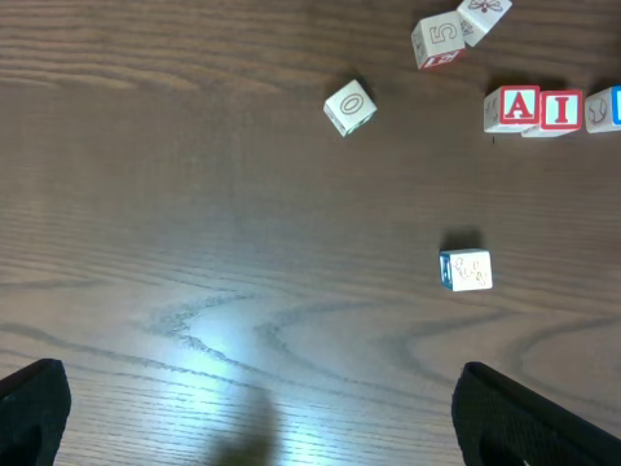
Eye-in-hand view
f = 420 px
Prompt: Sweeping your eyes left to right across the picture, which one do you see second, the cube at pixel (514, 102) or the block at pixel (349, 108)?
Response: the cube

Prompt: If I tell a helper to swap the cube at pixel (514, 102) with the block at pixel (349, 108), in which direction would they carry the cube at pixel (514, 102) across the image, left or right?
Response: left

